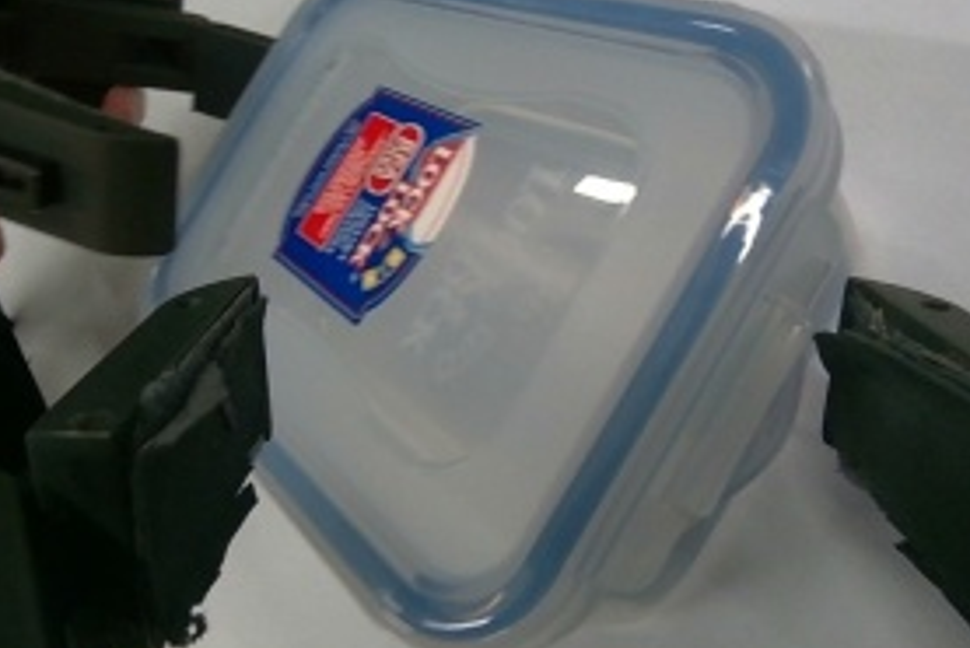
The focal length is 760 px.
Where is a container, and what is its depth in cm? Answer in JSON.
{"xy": [523, 169], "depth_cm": 11.0}
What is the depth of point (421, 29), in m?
0.137
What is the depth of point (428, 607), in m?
0.094
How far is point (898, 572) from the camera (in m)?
0.110
